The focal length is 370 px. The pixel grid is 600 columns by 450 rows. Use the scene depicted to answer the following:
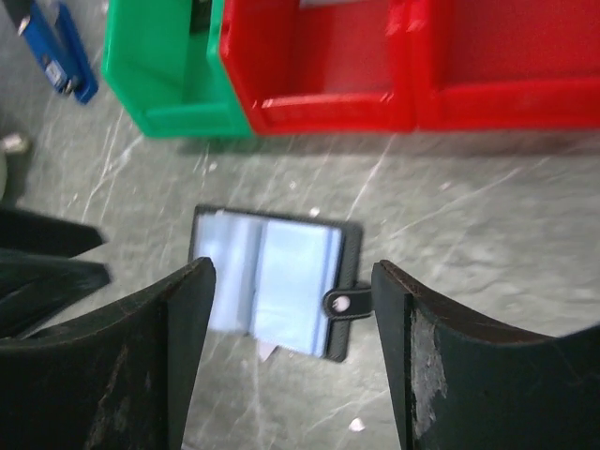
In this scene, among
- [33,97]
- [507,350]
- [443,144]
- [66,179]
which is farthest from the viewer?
[33,97]

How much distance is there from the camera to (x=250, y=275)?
30.9cm

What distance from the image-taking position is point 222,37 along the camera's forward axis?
0.24 meters

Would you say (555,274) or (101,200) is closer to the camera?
(555,274)

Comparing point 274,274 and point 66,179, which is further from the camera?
point 66,179

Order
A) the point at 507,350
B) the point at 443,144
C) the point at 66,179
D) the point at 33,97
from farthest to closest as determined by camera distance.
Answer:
the point at 33,97, the point at 66,179, the point at 443,144, the point at 507,350

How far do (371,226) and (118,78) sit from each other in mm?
233

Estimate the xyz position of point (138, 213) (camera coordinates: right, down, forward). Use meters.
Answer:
(-0.174, -0.009, 0.378)

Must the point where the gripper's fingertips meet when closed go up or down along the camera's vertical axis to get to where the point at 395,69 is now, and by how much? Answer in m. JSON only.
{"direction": "up", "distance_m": 0.101}

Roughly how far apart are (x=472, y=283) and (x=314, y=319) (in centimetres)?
11.4

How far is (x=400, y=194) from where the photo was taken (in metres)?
0.26

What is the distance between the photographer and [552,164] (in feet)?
0.73

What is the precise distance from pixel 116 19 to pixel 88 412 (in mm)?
317

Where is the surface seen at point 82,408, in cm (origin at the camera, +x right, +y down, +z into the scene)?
(-3.9, 3.2, 6.3)

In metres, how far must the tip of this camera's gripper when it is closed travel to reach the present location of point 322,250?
0.13

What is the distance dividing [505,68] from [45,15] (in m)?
0.53

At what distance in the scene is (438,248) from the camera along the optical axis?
24.8 cm

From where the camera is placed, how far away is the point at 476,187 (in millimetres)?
240

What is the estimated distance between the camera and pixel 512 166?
231 millimetres

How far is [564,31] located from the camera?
0.22 metres

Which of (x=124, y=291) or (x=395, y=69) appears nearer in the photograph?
(x=395, y=69)

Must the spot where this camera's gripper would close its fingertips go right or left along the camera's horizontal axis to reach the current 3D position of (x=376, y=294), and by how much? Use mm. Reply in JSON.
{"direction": "right", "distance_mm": 29}

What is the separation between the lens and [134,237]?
379 millimetres

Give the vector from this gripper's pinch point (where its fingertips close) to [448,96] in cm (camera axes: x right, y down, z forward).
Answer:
(8.2, -8.8, 5.6)

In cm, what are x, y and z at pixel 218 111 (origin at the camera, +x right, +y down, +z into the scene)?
(-6.8, -8.5, 28.2)

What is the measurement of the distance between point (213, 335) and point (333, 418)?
0.12 meters

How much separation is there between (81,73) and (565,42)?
46.1cm
